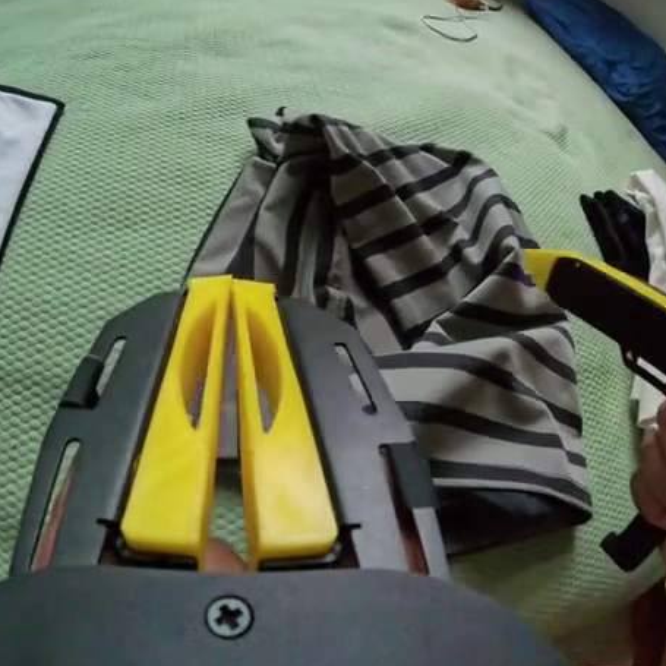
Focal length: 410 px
> What distance separates the surface at x=375, y=277 from the surface at x=464, y=406 (cm)? No need to be exact. Write numbers in words.
eleven centimetres
> What's the z-distance of the surface at x=117, y=30 from the camera (cm)? No need to be exact. Write numbers in words.
thirty-eight centimetres
> Nearer to camera: the surface at x=352, y=621, or the surface at x=158, y=232?
the surface at x=352, y=621
